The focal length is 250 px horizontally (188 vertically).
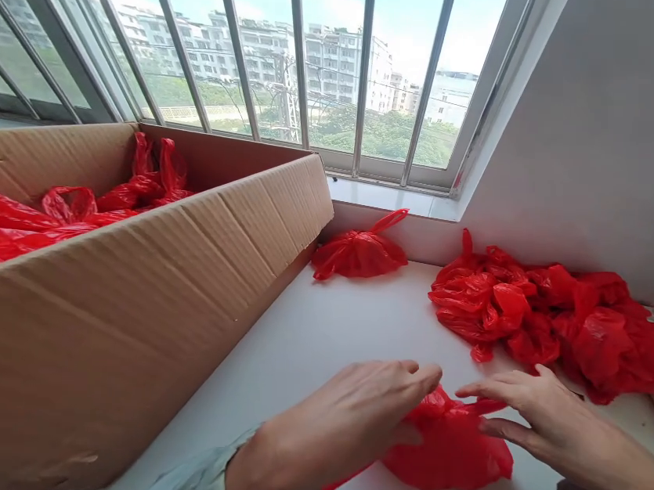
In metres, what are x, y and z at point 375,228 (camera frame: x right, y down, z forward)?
(0.099, -0.046, 0.502)

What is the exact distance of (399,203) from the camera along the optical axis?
0.63 m

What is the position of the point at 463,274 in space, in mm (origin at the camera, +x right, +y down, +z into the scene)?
(260, 76, 430)

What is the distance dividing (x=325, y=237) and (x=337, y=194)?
191 millimetres

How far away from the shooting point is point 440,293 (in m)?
0.41

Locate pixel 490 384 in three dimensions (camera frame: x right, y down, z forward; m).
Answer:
(0.144, 0.169, 0.195)

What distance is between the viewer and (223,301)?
277mm

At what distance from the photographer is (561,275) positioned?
29.3cm

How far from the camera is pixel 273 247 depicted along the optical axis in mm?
340

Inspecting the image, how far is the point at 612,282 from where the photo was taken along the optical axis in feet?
1.08

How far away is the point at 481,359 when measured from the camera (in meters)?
0.32

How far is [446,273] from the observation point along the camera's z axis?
45.1cm

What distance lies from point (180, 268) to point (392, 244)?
36.0cm

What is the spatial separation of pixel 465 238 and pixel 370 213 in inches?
8.37

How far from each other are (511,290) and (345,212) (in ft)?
1.26

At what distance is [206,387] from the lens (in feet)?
1.29

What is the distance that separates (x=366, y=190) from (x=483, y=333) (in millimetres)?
513
